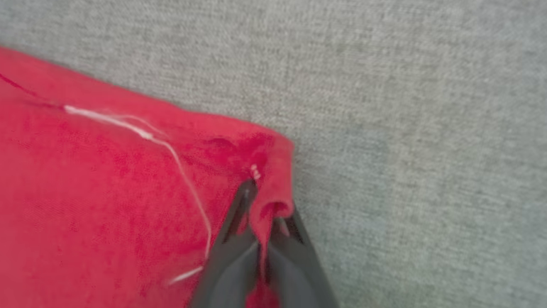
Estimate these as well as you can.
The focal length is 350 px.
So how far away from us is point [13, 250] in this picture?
Estimated at 10.8 cm.
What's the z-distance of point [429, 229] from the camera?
It's 9.2 cm away.
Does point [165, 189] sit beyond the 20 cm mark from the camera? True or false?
False.
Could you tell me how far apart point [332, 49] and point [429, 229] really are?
Somewhere around 5.3 cm.
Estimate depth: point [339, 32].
It's about 9.3 cm away.
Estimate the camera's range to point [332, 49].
Its depth is about 9.3 cm.
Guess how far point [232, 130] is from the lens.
Maybe 9.4 cm.
